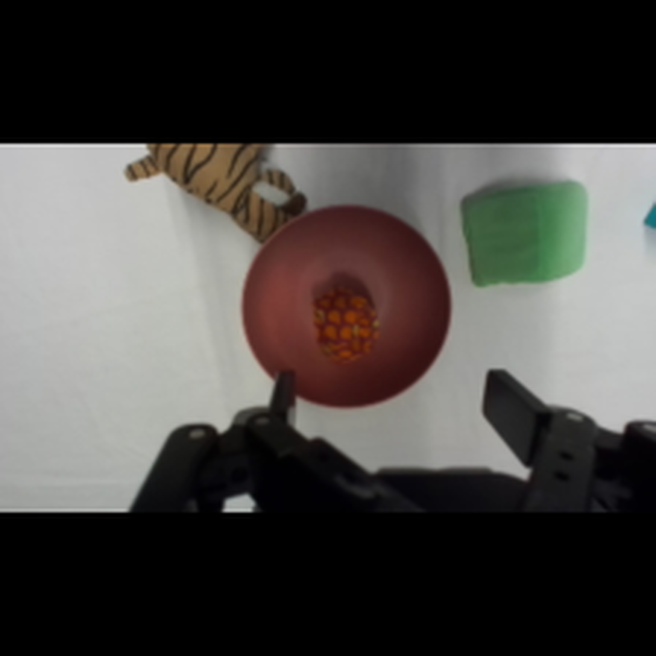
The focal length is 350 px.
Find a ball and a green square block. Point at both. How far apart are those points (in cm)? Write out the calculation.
Ball: at (344, 320), depth: about 31.0 cm
Green square block: at (525, 229), depth: about 28.5 cm
Difference in the image plane: about 16.2 cm
Depth difference = 31.0 - 28.5 = 2.5 cm
Total distance = sqrt(difference in the image plane^2 + depth difference^2) = sqrt(16.2^2 + 2.5^2) = 16.4 cm
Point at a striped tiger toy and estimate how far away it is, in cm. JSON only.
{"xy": [218, 180], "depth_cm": 26.3}
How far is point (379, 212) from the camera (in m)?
0.268
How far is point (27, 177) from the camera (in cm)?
32.9
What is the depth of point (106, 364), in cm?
37.8
